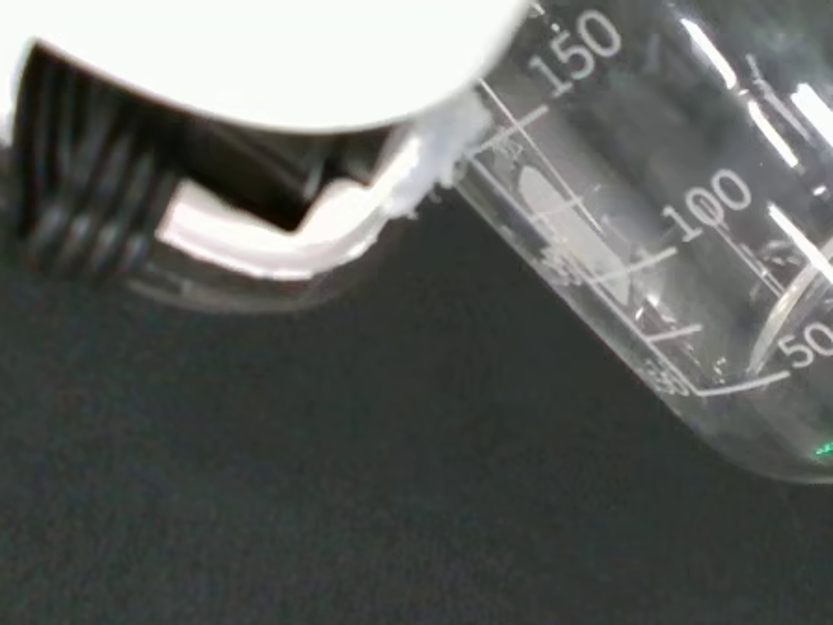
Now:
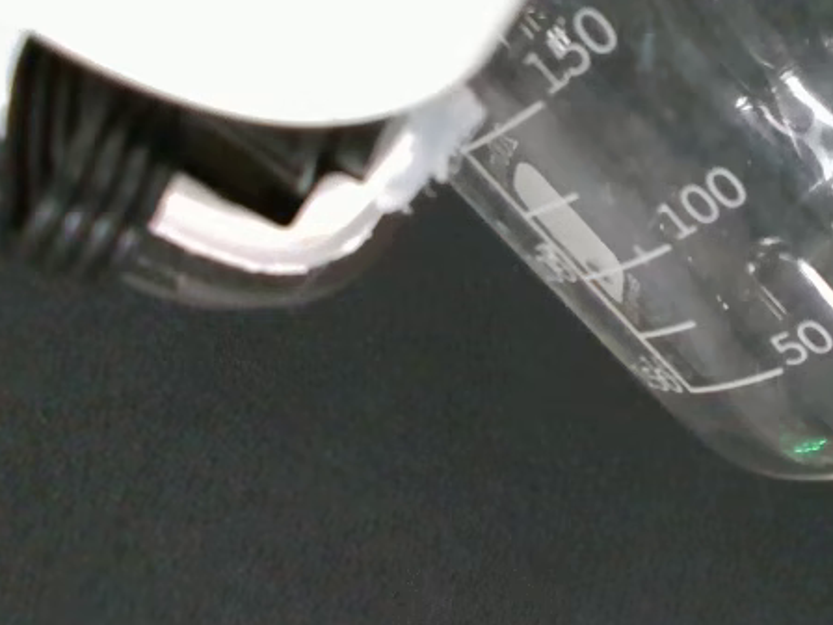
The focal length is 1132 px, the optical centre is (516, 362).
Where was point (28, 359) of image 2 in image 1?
[29, 399]
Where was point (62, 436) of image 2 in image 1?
[63, 477]
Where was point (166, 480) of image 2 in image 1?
[171, 523]
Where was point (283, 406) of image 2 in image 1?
[291, 444]
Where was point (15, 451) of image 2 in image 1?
[16, 493]
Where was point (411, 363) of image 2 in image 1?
[423, 398]
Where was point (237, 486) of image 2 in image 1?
[244, 529]
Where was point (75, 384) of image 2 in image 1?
[77, 423]
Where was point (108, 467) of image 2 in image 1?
[111, 510]
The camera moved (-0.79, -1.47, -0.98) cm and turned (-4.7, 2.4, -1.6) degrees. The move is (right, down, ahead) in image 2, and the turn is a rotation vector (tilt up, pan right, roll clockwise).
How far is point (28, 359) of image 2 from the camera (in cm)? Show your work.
Match in image 1: (29, 399)
Lens distortion: small
Corrected for the turn = (29, 399) rotated by (4.7, -2.4, 1.6) degrees = (-28, 291)
Parallax in y = 291 − 359 = -68 px
Pixels from centre = 291 − 362 = -71 px
Depth = (focal length × move down − pixels from centre × move ahead) ÷ parallax = (1132 × (-1.47) − (-71) × (-0.98)) ÷ (-68) = (-1664.04 − 69.58) ÷ (-68) = -1733.62 ÷ (-68) = 25.5 cm
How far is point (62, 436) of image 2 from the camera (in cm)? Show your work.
Match in image 1: (63, 477)
Lens distortion: small
Corrected for the turn = (63, 477) rotated by (4.7, -2.4, 1.6) degrees = (7, 371)
Parallax in y = 371 − 436 = -65 px
Pixels from centre = 371 − 362 = 9 px
Depth = (focal length × move down − pixels from centre × move ahead) ÷ parallax = (1132 × (-1.47) − 9 × (-0.98)) ÷ (-65) = (-1664.04 − (-8.82)) ÷ (-65) = -1655.22 ÷ (-65) = 25.5 cm
